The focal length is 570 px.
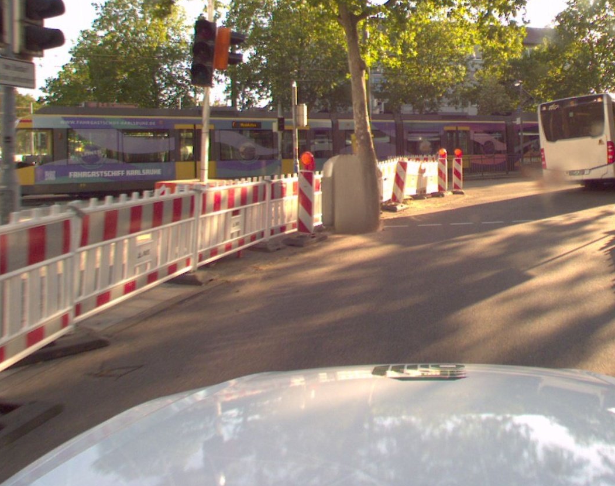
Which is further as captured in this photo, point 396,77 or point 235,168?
point 396,77

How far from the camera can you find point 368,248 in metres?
8.89

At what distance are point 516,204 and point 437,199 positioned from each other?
255 centimetres

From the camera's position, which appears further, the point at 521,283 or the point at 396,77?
the point at 396,77

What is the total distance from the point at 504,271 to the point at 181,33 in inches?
2141

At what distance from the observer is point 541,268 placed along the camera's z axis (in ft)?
23.3

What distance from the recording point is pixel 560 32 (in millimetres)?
47977

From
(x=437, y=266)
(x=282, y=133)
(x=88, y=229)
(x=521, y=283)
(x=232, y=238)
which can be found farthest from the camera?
(x=282, y=133)

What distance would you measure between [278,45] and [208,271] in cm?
3880

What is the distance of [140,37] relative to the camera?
51.8 metres

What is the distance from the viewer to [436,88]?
45488mm

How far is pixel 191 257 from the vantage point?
6.96 meters

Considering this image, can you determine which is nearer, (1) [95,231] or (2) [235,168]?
(1) [95,231]

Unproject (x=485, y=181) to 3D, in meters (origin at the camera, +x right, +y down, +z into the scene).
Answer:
(7.73, -2.53, 23.55)

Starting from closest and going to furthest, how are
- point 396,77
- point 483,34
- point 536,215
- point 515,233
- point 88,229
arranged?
point 88,229
point 515,233
point 536,215
point 483,34
point 396,77

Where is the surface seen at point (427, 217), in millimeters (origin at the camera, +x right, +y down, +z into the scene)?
(2747, -553, 12569)

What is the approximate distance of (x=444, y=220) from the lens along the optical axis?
1184 cm

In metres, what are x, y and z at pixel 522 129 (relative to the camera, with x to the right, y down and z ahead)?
(11.67, -5.89, 28.67)

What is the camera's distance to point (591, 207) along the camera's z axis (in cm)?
1337

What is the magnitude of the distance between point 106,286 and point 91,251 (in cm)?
41

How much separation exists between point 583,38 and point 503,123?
89.8ft

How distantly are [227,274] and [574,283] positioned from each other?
4151mm

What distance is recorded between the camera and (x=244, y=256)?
852 cm
